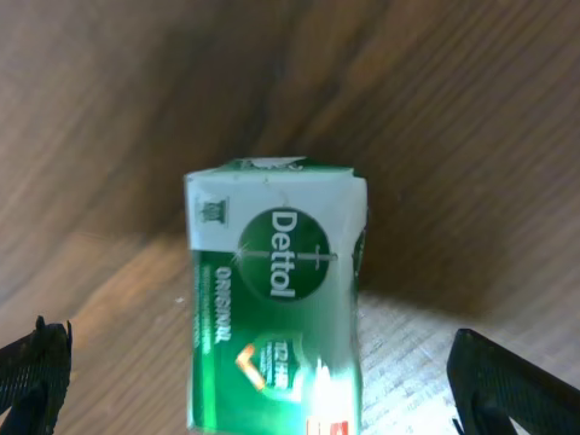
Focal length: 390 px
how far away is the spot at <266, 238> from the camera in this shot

approximately 11.5 cm

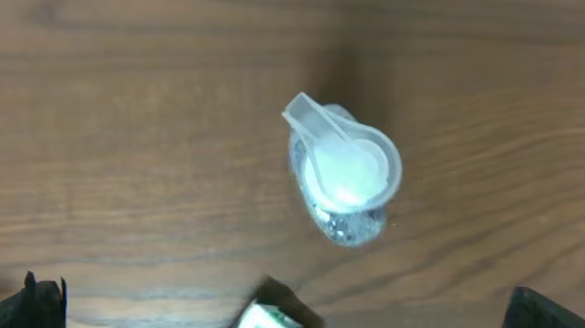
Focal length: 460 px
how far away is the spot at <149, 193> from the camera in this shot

approximately 35.1 cm

